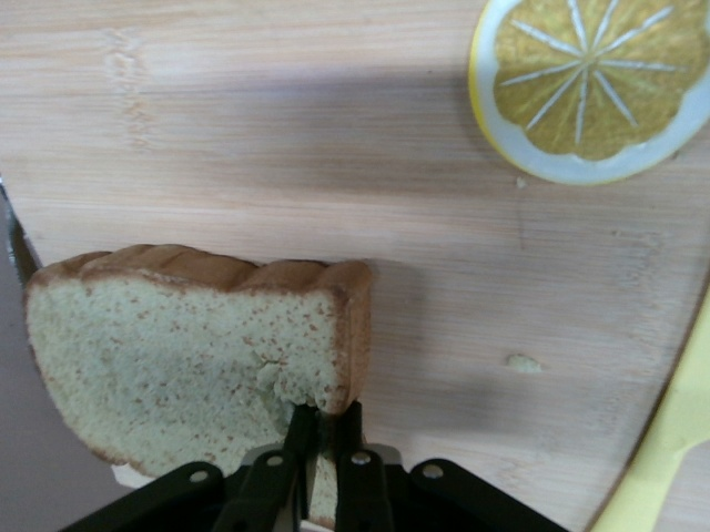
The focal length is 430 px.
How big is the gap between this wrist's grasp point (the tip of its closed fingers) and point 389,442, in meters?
0.028

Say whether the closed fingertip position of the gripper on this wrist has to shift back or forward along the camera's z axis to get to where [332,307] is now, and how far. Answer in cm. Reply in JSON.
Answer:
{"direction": "back", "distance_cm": 3.4}

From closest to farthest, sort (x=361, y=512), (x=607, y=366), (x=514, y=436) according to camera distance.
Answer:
1. (x=361, y=512)
2. (x=607, y=366)
3. (x=514, y=436)

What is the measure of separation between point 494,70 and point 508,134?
0.017 metres

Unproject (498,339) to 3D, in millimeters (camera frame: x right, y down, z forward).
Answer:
(47, 24, 142)

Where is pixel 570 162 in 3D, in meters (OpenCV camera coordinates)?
(0.056, -0.028, 0.112)

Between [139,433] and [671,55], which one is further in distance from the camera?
[139,433]

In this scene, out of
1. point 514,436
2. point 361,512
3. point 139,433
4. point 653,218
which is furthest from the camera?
point 139,433

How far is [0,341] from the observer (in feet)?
0.739

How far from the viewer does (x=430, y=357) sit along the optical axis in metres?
0.151

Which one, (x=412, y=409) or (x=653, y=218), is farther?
(x=412, y=409)

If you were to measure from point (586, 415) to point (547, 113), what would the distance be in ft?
0.333

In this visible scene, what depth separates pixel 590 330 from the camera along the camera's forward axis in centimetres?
13.3

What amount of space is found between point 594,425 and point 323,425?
0.093 metres

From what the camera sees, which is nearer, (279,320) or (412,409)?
(279,320)

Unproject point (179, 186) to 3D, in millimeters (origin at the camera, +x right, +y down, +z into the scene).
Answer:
(-62, -28, 148)

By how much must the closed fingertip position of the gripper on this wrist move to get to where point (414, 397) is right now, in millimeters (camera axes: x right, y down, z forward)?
(32, -11, -3)

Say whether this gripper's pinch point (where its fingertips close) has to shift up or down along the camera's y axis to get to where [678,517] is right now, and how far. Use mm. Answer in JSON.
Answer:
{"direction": "down", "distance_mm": 29}

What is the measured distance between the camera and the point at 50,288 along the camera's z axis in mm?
159

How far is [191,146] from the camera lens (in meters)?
0.140

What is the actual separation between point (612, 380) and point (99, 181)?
191 mm

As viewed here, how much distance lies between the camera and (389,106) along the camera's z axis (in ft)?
0.394

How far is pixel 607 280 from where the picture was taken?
0.125 m

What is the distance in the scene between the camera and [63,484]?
27.2 cm

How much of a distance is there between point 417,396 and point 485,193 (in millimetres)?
80

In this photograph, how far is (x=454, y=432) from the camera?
0.163 m
